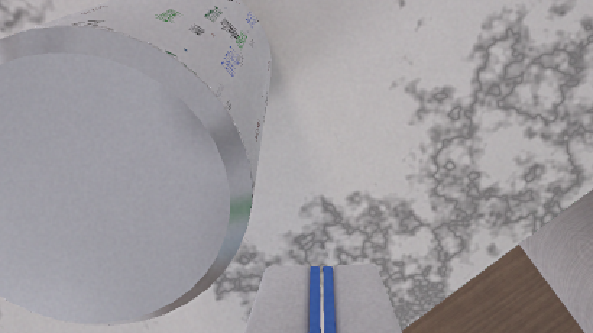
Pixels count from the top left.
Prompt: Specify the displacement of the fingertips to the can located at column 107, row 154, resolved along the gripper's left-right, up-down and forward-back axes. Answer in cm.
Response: left 4.1; up 2.5; forward 0.6

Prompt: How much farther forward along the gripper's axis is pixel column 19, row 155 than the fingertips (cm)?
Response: 0.5

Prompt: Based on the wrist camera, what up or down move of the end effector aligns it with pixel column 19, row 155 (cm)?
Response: up 2.5

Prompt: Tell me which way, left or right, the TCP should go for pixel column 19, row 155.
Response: left

